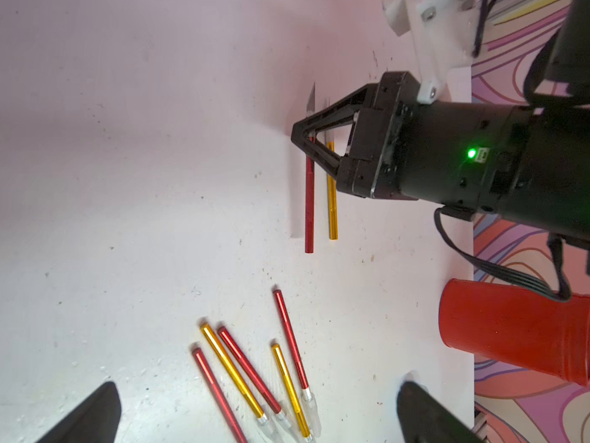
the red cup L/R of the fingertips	Right.
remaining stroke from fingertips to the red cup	229 mm.
